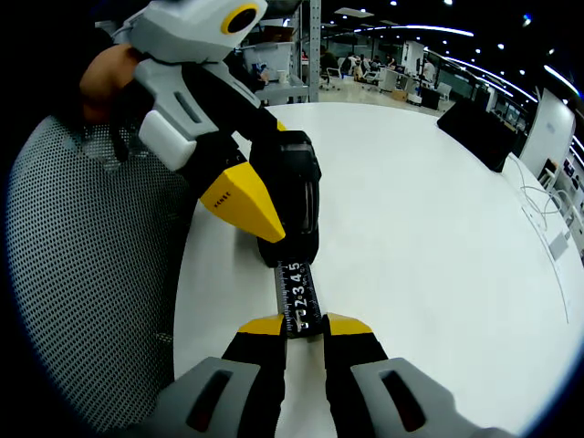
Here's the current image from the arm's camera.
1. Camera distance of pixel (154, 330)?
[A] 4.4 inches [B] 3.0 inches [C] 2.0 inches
A
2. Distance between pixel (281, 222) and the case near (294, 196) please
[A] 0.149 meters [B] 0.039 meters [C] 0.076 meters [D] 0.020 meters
D
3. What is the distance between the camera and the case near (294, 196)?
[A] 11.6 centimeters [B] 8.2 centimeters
A
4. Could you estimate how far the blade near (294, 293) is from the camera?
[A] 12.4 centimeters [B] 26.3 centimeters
A
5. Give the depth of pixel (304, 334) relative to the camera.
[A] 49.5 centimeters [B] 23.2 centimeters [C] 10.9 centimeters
C
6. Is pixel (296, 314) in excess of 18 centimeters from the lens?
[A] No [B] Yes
A
